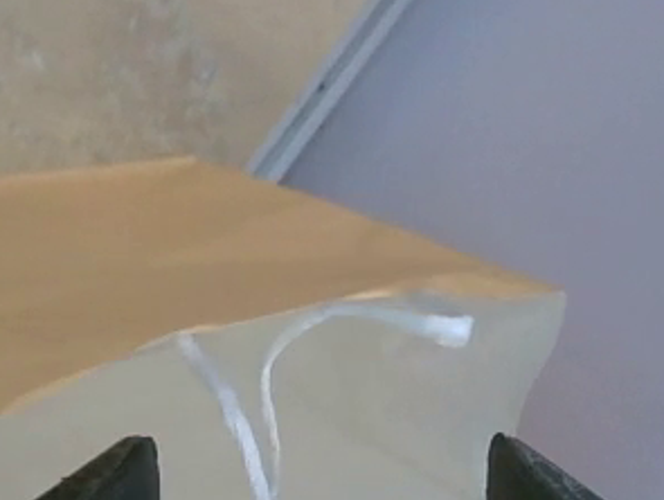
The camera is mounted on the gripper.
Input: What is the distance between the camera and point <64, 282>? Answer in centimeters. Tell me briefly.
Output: Approximately 28.7 cm.
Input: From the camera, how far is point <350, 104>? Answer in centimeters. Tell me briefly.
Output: The depth is 60.9 cm.
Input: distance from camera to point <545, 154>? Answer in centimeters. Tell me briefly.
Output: I'd say 48.7 cm.
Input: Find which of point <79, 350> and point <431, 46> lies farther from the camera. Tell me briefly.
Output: Point <431, 46> is more distant.
